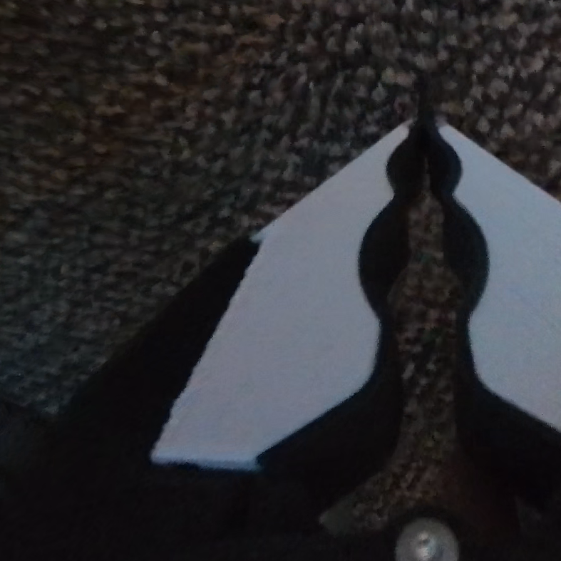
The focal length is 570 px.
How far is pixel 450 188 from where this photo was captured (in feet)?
0.34

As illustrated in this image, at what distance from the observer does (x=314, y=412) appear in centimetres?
7.2

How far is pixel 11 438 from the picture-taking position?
30.9 cm

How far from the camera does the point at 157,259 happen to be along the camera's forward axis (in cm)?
22.8

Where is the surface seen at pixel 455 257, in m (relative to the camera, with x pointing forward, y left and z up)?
(0.107, -0.034, 0.004)

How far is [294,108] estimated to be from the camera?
0.566ft

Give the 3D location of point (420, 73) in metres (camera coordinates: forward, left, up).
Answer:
(0.149, -0.039, 0.057)

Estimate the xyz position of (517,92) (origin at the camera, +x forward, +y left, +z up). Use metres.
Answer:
(0.140, -0.063, 0.051)

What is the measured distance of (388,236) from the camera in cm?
9.9

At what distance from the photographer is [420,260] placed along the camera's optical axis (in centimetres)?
18.2

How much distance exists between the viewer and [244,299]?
3.52 inches

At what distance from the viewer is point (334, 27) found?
5.99 inches
